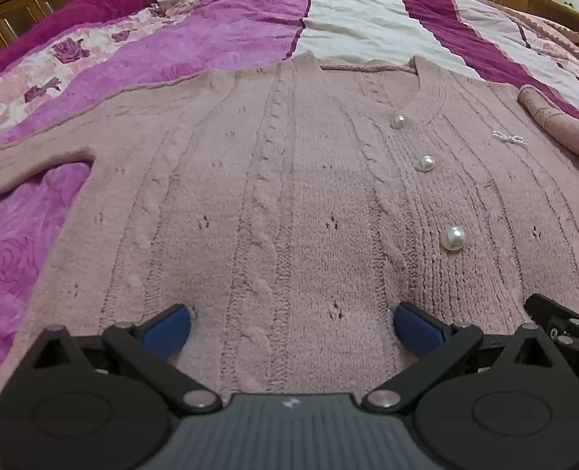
**Question:** Under 20 centimetres from the camera, the spot at pixel <81, 94>? (yes/no)
**Answer:** no

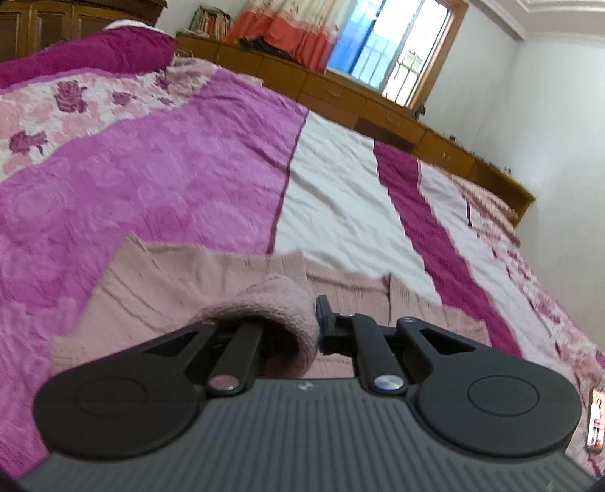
**Question:** Under 500 centimetres from the camera, the spot at pixel <346, 85>? (yes/no)
**Answer:** yes

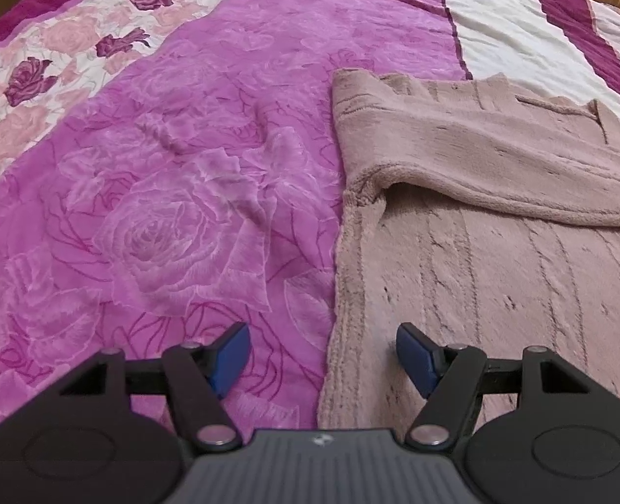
**Question:** Under 70 centimetres from the camera, the spot at pixel <65, 26>? (yes/no)
**Answer:** yes

